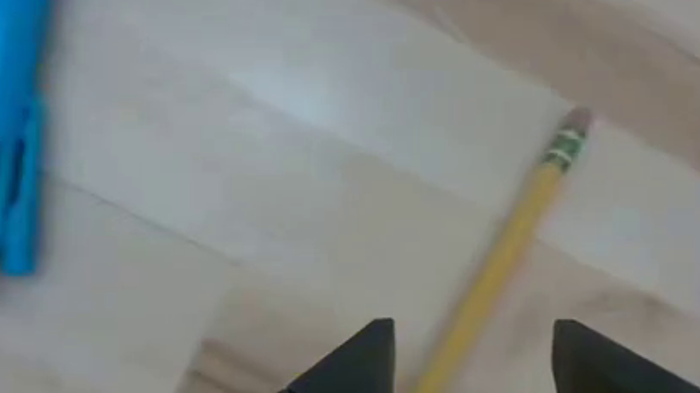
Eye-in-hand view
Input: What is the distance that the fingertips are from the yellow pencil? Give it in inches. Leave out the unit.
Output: 2.3
